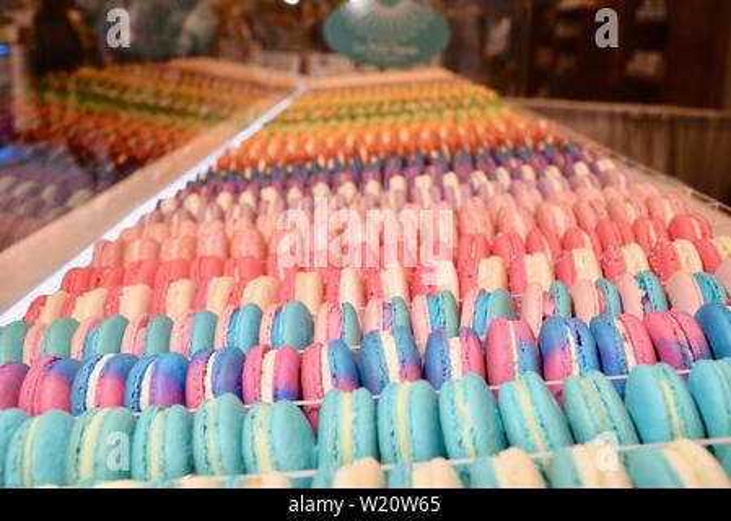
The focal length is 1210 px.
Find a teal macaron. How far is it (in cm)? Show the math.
Position in the image: (533, 415)
Edge pixels: (510, 381), (554, 450)
Size in the image = √((554 - 510)² + (450 - 381)²) = 82 px
True size ≈ 4.4 cm
Depth = focal length × true size / size in the image = 1210 × 4.4 / 82 = 64.9 cm
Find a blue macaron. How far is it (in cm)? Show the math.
Position in the image: (469, 419)
Edge pixels: (461, 378), (479, 455)
Size in the image = √((479 - 461)² + (455 - 378)²) = 79 px
True size ≈ 4.3 cm
Depth = focal length × true size / size in the image = 1210 × 4.3 / 79 = 65.9 cm
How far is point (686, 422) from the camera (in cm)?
64.7
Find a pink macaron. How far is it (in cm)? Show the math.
Position in the image: (271, 375)
Edge pixels: (245, 394), (298, 355)
Size in the image = √((298 - 245)² + (394 - 355)²) = 66 px
True size ≈ 4.1 cm
Depth = focal length × true size / size in the image = 1210 × 4.1 / 66 = 75.2 cm
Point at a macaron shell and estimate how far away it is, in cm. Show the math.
Position in the image: (661, 406)
Edge pixels: (634, 370), (691, 438)
Size in the image = √((691 - 634)² + (438 - 370)²) = 89 px
True size ≈ 4.8 cm
Depth = focal length × true size / size in the image = 1210 × 4.8 / 89 = 65.3 cm
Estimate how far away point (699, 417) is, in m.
0.655
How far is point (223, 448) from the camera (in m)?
0.660
